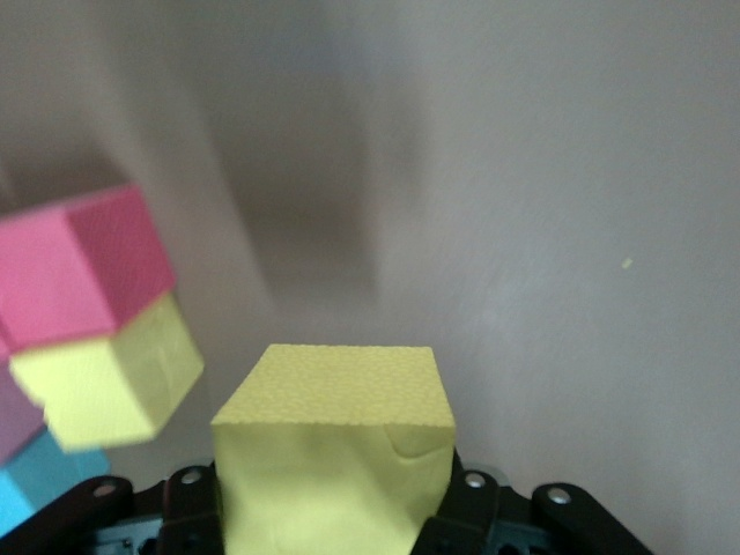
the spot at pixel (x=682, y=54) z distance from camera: 0.20 m.
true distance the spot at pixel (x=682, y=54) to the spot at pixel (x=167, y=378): 0.31 m.
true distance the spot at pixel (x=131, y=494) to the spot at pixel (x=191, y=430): 0.22 m.
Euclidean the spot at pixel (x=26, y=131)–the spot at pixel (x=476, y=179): 0.24 m.
